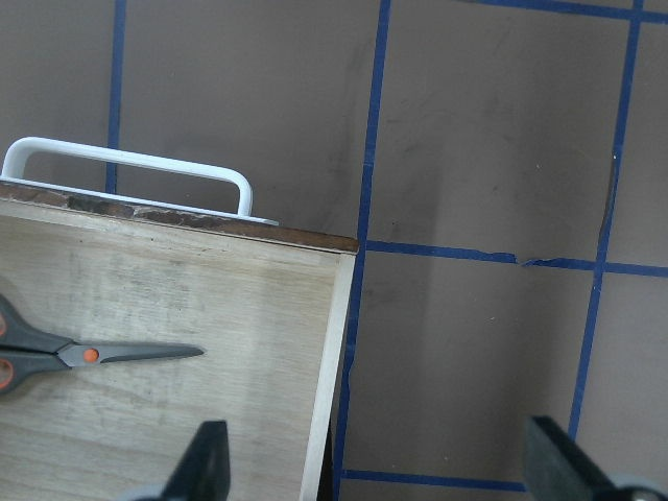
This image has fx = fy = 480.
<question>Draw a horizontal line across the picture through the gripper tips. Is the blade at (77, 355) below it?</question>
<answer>No.</answer>
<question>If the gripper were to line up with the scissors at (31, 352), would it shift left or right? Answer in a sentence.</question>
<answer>I'm going with left.</answer>
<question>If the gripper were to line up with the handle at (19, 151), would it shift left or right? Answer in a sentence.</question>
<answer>I'm going with left.</answer>
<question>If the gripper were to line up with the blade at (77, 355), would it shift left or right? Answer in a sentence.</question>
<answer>I'm going with left.</answer>
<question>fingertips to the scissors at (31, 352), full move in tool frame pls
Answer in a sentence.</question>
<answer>Shift 22.5 cm left, 2.8 cm down and 17.4 cm forward.</answer>
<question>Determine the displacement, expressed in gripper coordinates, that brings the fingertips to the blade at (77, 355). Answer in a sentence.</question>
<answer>In the end effector's own frame, reaching the blade at (77, 355) takes a move of 19.3 cm left, 3.1 cm down and 17.5 cm forward.</answer>
